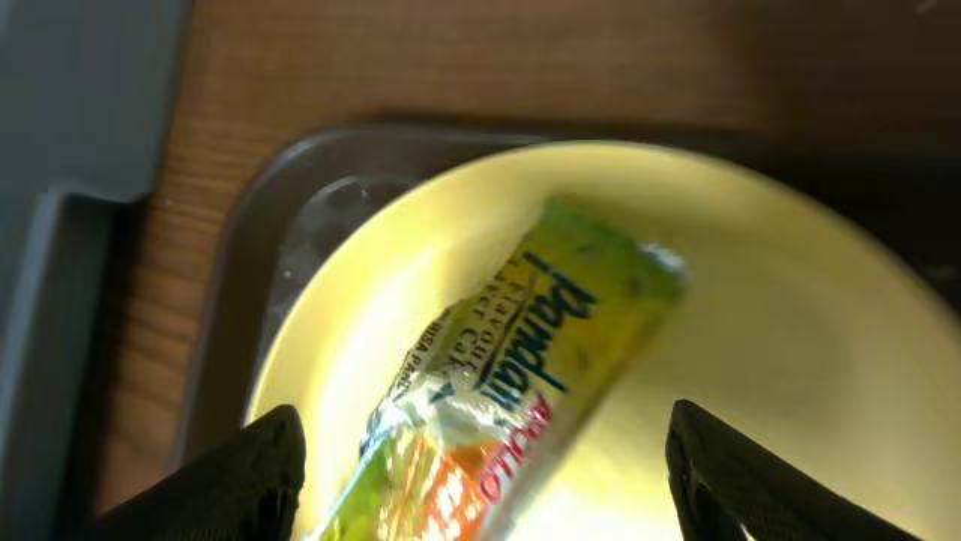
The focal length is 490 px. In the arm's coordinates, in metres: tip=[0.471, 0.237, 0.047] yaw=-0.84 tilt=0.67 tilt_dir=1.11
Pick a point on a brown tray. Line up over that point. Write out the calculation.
Brown tray: at (352, 166)
Where the gripper would land: (515, 423)
Offset right in the picture ≈ -0.060 m
Offset up in the picture ≈ 0.083 m
Picture right, in the arm's axes = (cos(yaw), sin(yaw)) = (cos(-0.84), sin(-0.84)) = (0.667, -0.745)
Picture up, in the arm's axes = (-sin(yaw), cos(yaw)) = (0.745, 0.667)
Move = offset right · picture right + offset up · picture up = -0.060 · (0.667, -0.745) + 0.083 · (0.745, 0.667) = (0.022, 0.100) m
Target = tip + move = (0.471, 0.237) + (0.022, 0.100) = (0.493, 0.337) m
Distance to move = √(0.022² + 0.100²) = 0.102 m
Lined up before the move (within 0.02 m)? 0.102 ≥ 0.02, so no
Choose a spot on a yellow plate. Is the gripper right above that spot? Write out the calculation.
Yellow plate: at (805, 344)
Where the gripper would land: (515, 423)
Offset right in the picture ≈ 0.072 m
Offset up in the picture ≈ 0.022 m
Picture right, in the arm's axes = (cos(yaw), sin(yaw)) = (cos(-0.84), sin(-0.84)) = (0.667, -0.745)
Picture up, in the arm's axes = (-sin(yaw), cos(yaw)) = (0.745, 0.667)
Move = offset right · picture right + offset up · picture up = 0.072 · (0.667, -0.745) + 0.022 · (0.745, 0.667) = (0.064, -0.039) m
Target = tip + move = (0.471, 0.237) + (0.064, -0.039) = (0.535, 0.198) m
Distance to move = √(0.064² + (-0.039)²) = 0.075 m
Lined up (within 0.02 m)? 0.075 ≥ 0.02, so no
